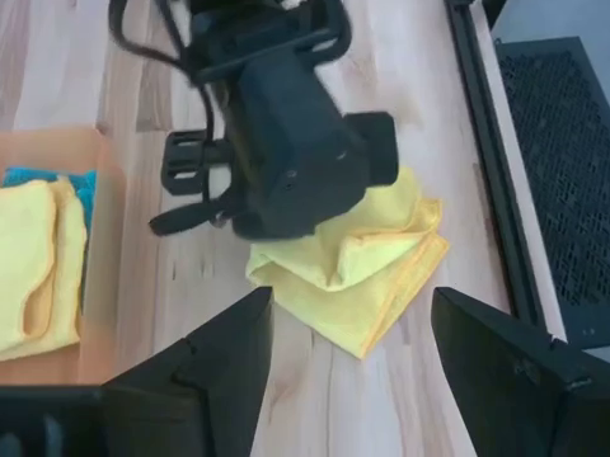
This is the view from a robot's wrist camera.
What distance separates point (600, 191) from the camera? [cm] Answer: Point (600, 191) sits 70.1 cm from the camera.
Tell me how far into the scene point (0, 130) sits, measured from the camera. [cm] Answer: Point (0, 130) is at a depth of 44.2 cm.
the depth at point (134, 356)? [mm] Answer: Point (134, 356) sits 363 mm from the camera.
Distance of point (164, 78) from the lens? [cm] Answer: The distance between the lens and point (164, 78) is 46.3 cm.
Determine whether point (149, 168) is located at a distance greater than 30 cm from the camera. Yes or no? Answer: yes
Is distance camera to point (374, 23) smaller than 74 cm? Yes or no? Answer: yes
